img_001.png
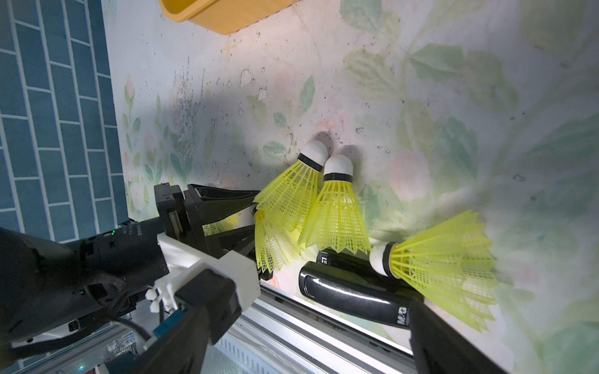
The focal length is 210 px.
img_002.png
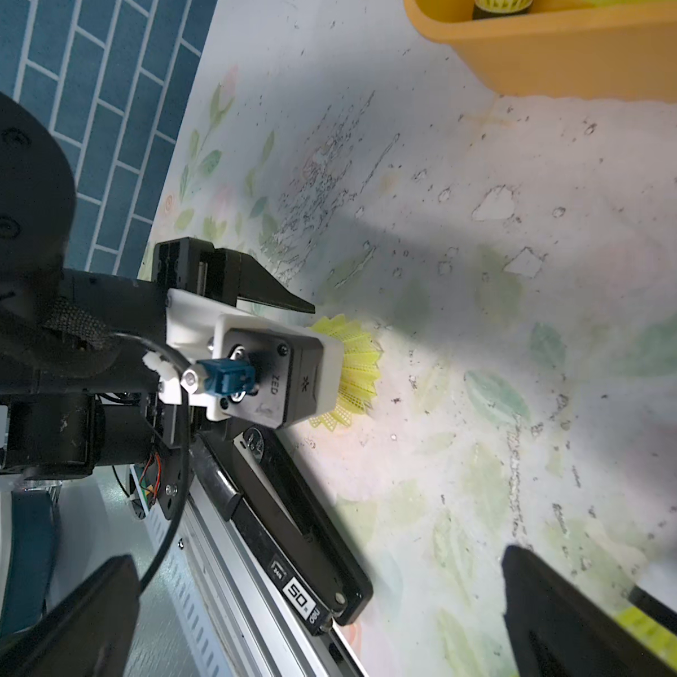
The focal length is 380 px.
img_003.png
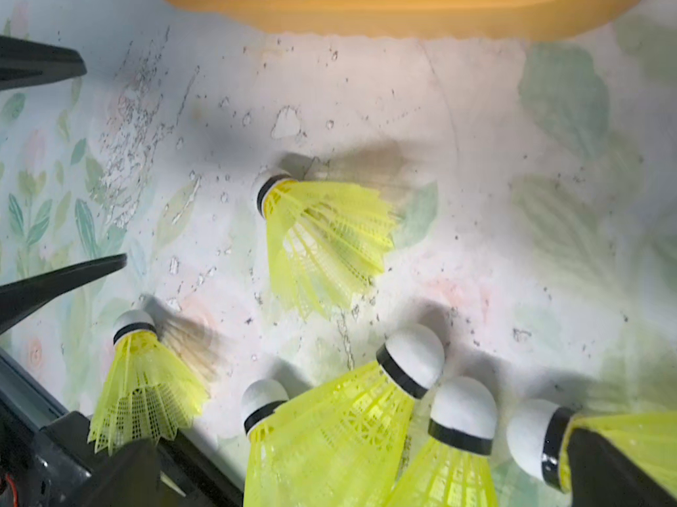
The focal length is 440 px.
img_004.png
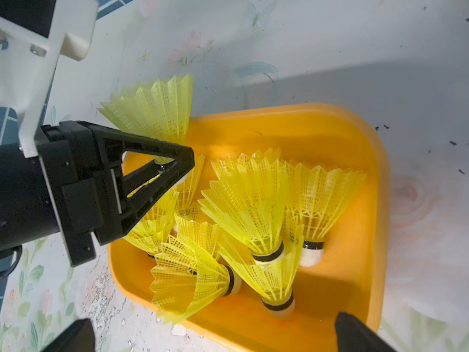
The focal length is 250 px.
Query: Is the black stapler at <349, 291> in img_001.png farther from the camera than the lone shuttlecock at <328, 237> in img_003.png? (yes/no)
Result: no
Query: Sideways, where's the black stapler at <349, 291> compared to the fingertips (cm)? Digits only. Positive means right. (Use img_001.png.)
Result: 3.9
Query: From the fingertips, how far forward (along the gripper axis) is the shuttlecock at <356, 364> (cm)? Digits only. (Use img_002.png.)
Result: 16.3
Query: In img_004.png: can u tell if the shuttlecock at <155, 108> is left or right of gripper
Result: left
